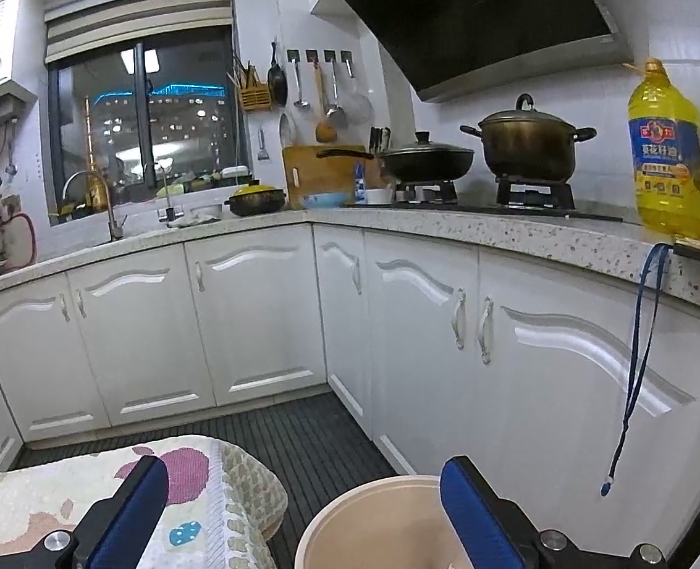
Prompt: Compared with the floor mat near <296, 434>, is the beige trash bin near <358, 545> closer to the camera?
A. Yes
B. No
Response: A.

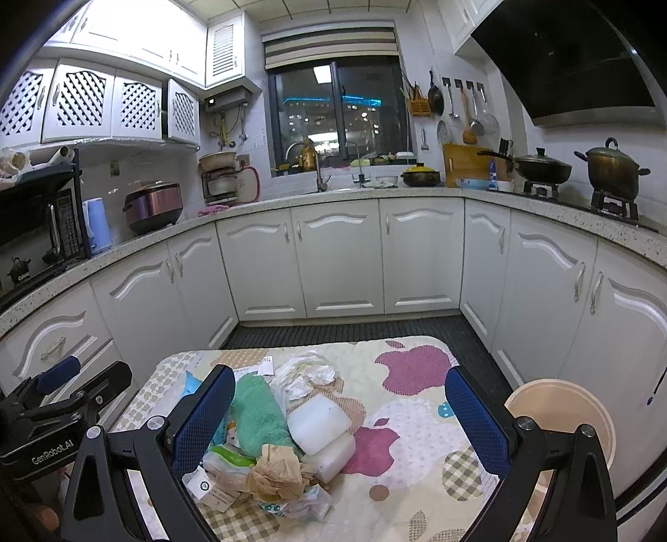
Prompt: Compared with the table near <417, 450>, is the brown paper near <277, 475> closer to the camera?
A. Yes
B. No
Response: A.

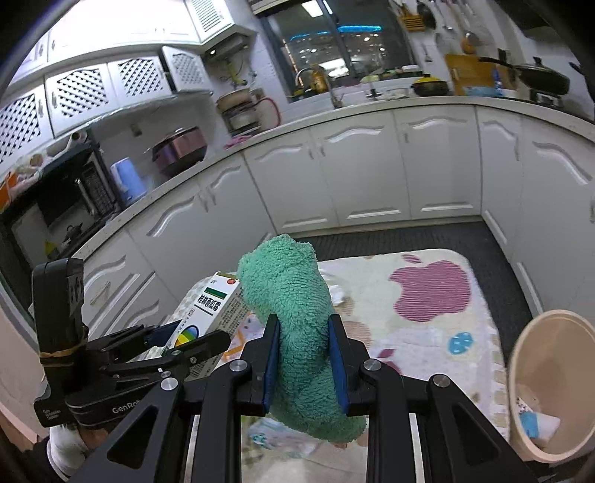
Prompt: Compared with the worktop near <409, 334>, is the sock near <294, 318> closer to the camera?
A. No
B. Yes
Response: B.

